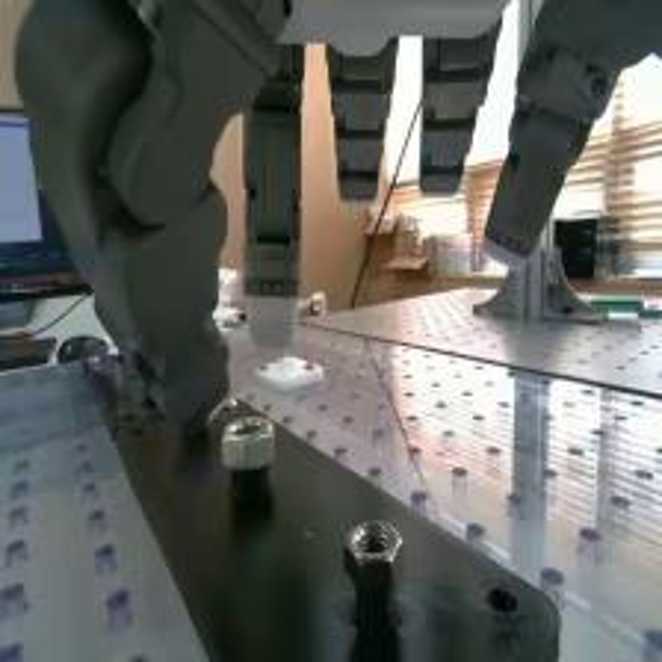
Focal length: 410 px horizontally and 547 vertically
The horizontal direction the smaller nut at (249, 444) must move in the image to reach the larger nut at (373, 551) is right.
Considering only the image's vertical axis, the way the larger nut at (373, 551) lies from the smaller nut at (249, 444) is down.
